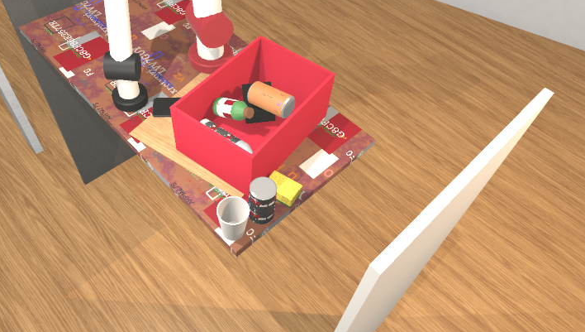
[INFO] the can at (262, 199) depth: 3.5 ft
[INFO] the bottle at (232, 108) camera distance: 4.1 ft
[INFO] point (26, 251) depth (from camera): 6.6 ft
